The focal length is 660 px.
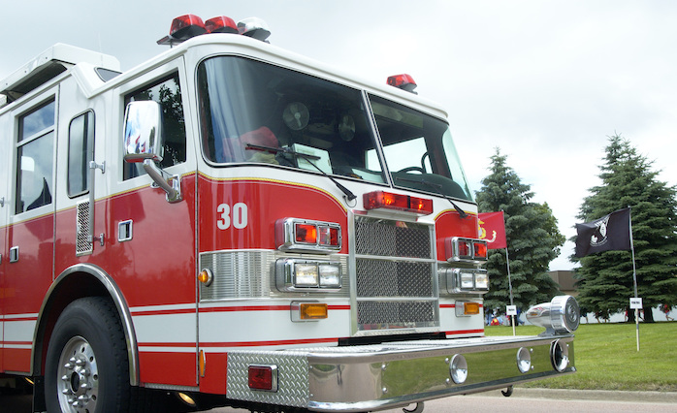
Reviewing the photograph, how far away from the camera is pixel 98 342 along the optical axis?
14.1 feet

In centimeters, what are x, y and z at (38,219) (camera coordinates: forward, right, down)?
(532, -241, 10)

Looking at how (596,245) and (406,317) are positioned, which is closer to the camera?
(406,317)

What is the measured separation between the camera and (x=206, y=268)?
379 centimetres

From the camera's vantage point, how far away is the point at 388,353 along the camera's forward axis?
10.8 ft

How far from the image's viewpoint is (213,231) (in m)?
3.78

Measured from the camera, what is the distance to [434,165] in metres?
5.45

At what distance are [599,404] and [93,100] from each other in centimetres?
611

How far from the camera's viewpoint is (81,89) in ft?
16.5

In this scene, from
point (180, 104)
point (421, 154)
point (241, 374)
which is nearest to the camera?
point (241, 374)

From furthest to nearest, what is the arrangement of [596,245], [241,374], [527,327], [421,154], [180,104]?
[527,327] > [596,245] > [421,154] > [180,104] > [241,374]

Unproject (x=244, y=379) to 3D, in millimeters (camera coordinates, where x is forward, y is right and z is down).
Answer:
(3494, -493, 911)

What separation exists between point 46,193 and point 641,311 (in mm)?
31863

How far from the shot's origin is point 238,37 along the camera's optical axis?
4133 mm

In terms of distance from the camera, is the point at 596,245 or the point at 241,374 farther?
the point at 596,245

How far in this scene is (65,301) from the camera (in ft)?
16.4

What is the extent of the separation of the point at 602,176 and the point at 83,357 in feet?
116

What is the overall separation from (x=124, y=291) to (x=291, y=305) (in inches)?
49.9

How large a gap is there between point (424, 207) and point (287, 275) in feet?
4.29

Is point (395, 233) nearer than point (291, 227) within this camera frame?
No

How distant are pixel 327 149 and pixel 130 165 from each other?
1344 millimetres

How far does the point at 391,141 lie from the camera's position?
5008mm

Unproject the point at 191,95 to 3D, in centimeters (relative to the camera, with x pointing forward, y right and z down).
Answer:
(405, -90, -68)
